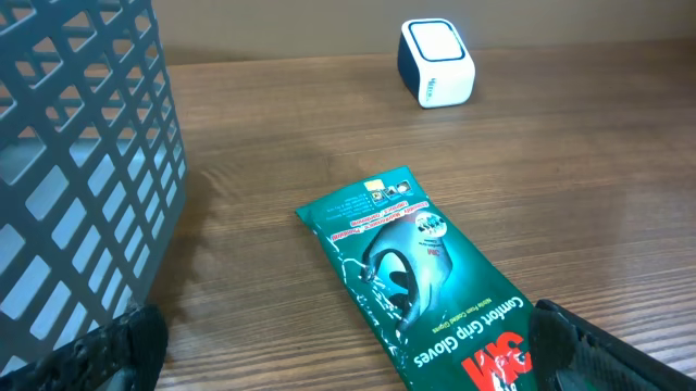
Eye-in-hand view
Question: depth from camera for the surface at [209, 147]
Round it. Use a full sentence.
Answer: The z-distance from the camera to the surface at [209, 147] is 0.44 m.

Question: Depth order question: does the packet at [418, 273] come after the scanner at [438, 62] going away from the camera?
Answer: nope

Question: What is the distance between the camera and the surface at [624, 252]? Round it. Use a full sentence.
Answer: The photo places the surface at [624, 252] at a depth of 0.36 m.

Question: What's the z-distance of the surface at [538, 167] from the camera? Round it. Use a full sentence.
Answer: The photo places the surface at [538, 167] at a depth of 0.45 m.

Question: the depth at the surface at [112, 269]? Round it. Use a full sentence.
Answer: By my estimate, the surface at [112, 269] is 0.22 m from the camera.

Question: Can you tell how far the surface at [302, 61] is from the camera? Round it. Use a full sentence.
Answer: The camera is separated from the surface at [302, 61] by 0.62 m.

